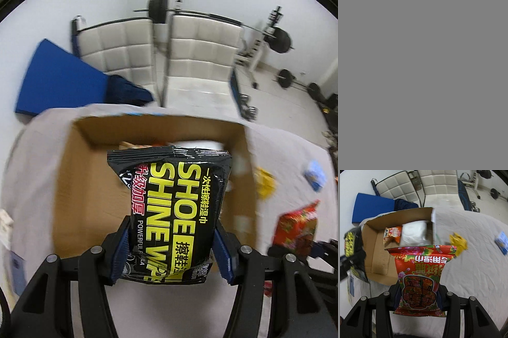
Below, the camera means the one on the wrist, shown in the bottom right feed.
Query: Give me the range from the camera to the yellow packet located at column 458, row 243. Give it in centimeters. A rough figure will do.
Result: 25 cm
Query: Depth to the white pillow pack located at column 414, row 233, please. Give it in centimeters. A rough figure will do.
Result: 27 cm
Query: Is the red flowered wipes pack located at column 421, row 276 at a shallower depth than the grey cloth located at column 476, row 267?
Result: Yes
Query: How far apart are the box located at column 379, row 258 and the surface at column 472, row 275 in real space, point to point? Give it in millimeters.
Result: 423 mm
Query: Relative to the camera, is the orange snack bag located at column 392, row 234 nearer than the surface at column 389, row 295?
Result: No
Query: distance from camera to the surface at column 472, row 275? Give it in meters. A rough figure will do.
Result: 0.25 m
